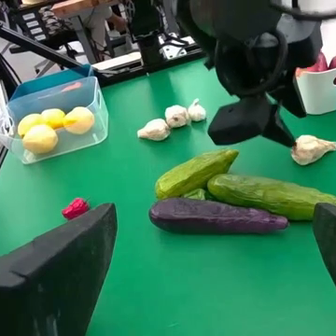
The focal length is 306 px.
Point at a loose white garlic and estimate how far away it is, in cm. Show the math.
Location: (312, 147)
Endpoints: (306, 134), (319, 159)
Apparent span = √((319 − 306)² + (159 − 134)²) = 28 px
Real span ≈ 3.9 cm
Distance = focal length × real span ÷ apparent span = 306 × 3.9 ÷ 28 = 42.6 cm
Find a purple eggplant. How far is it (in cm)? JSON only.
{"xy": [215, 216], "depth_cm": 37.0}
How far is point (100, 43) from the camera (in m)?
2.54
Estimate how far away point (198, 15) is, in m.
0.29
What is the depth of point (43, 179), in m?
0.57
